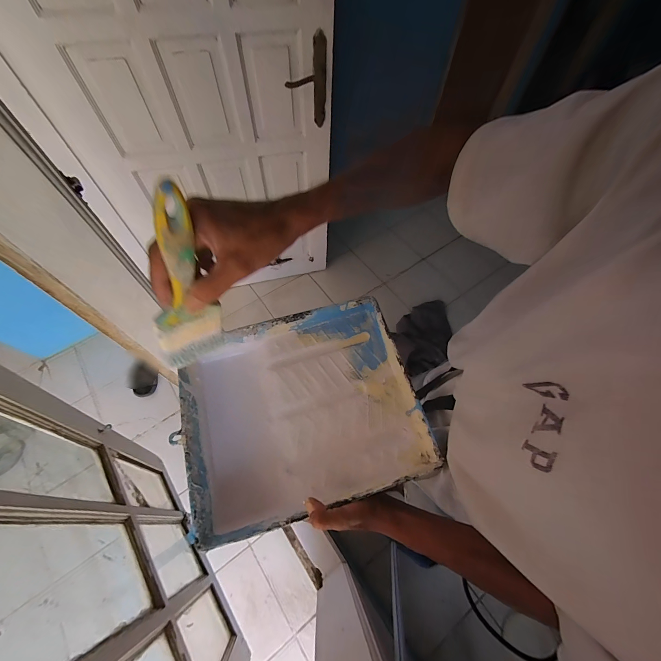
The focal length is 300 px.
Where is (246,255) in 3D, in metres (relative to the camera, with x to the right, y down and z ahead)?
(-0.071, -0.063, 0.255)

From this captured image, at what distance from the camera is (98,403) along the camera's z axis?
1496 mm

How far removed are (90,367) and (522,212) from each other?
1.964 meters

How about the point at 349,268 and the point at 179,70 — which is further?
the point at 349,268

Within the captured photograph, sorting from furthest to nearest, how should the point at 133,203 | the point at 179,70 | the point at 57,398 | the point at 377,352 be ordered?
the point at 57,398, the point at 133,203, the point at 179,70, the point at 377,352

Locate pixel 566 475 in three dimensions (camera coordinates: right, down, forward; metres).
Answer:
(0.177, 0.108, 0.225)

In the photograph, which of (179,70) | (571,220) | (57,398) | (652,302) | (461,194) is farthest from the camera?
(57,398)

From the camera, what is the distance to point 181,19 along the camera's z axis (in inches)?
31.79

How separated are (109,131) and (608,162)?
130.6 cm

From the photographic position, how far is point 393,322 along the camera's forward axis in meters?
1.825

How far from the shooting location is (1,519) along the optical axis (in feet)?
1.034

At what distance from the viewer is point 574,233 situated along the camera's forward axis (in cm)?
23.0

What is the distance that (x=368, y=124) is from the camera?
1.146 metres

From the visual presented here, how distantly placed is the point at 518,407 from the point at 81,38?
4.205ft

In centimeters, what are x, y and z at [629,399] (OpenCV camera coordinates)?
(18.0, 4.2, 18.1)

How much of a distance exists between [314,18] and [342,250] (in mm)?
1056

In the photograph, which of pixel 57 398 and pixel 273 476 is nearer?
pixel 273 476

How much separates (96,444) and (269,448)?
1.347 ft

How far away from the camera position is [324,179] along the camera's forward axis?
1389 millimetres

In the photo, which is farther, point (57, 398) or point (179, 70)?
point (57, 398)

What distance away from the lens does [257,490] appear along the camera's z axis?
44.4cm

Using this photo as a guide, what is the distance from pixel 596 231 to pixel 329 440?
39.8 centimetres

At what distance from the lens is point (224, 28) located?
0.844 metres
